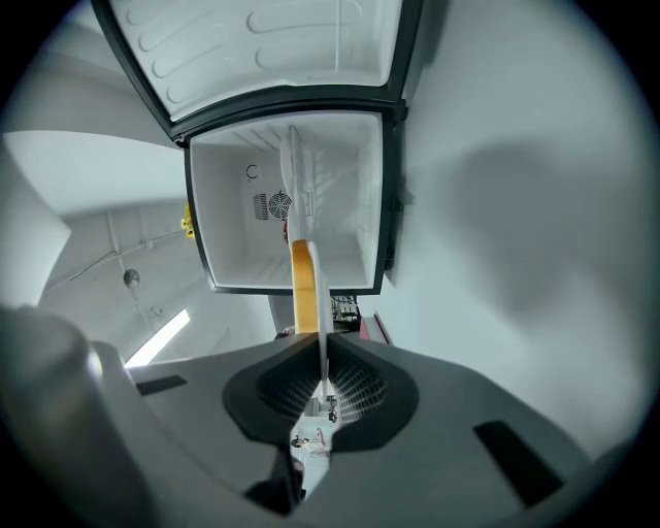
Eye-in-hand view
**How far is the spot at pixel (191, 301) from the spot at pixel (225, 161)? In millimetres, please.**
~2967 millimetres.

**From this vantage point, how far off is the spot at pixel (241, 128)? In millimetres, please.**
~240 millimetres.

**What distance is the spot at pixel (402, 322) from the camera at? In millimetres, please.**
~320 millimetres.

**Which is nearer to the camera, would you say: the spot at pixel (225, 161) or the spot at pixel (190, 288)?**
The spot at pixel (225, 161).

